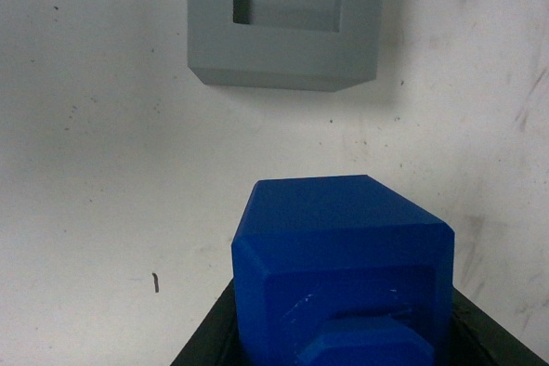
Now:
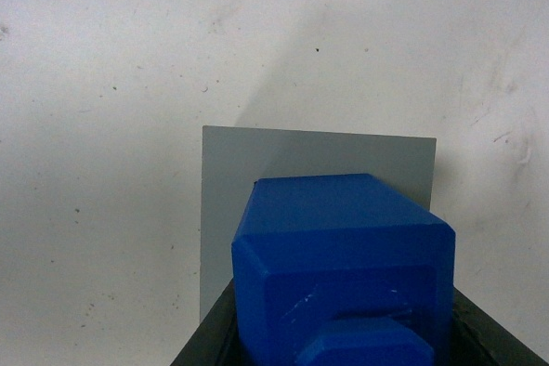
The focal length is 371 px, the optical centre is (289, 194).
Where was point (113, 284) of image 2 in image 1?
[98, 86]
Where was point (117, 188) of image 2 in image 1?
out of view
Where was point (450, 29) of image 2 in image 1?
out of view
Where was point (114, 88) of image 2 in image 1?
out of view
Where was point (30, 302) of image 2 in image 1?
[14, 102]
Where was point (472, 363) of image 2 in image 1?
on the gripper
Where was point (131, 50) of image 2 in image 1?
out of view
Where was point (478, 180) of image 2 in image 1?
[432, 1]
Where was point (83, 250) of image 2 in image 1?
[66, 50]
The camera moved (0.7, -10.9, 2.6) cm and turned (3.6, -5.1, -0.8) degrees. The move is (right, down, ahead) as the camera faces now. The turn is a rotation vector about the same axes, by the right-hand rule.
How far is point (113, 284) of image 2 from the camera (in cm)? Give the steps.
Same point in image 1: (98, 86)
Lens distortion: small
Corrected for the turn = (98, 86) rotated by (-3.6, 5.1, 0.8) degrees = (142, 112)
Disparity in y = 112 - 284 = -172 px
Pixels from centre = 112 - 194 = -82 px
Depth = (focal length * move down - pixels from centre * move ahead) / disparity = (371 * (-10.9) - (-82) * 2.6) / (-172) = (-4043.9 - (-213.2)) / (-172) = -3830.7 / (-172) = 22.3 cm
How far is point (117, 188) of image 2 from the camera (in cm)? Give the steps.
Same point in image 1: out of view, so can't triangulate
Depth ≈ 21.5 cm
